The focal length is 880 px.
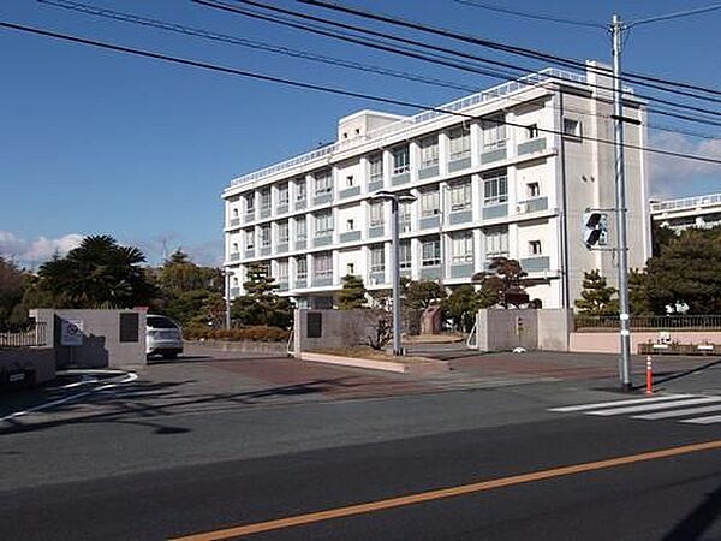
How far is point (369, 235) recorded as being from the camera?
70312 mm

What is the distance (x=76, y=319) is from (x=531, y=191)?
3436cm

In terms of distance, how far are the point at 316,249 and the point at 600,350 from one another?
136ft

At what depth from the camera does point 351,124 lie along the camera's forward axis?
7644cm

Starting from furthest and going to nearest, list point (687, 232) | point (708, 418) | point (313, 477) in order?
1. point (687, 232)
2. point (708, 418)
3. point (313, 477)

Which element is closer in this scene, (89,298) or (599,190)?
(89,298)

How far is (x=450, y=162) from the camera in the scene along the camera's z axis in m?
61.7

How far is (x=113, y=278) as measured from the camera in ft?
128

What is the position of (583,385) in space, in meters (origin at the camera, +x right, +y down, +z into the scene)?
(5.71, 2.94, 22.62)

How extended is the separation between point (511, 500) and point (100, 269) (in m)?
32.6

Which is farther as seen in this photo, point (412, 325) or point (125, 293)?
point (412, 325)

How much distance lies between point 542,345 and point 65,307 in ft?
71.0

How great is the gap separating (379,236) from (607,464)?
59.1m

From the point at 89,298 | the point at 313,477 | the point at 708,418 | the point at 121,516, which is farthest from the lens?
the point at 89,298

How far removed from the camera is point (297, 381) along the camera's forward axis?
78.3 ft

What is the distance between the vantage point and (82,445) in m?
12.8

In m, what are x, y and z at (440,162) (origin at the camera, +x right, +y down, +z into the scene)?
(5.66, -7.62, 62.59)

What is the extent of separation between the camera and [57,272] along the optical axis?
38625 millimetres

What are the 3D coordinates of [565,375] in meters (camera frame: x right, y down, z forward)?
(6.00, 3.08, 25.89)

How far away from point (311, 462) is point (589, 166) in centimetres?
4708

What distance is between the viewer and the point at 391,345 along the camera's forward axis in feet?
111

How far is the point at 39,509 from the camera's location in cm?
834

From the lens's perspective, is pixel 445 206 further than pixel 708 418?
Yes
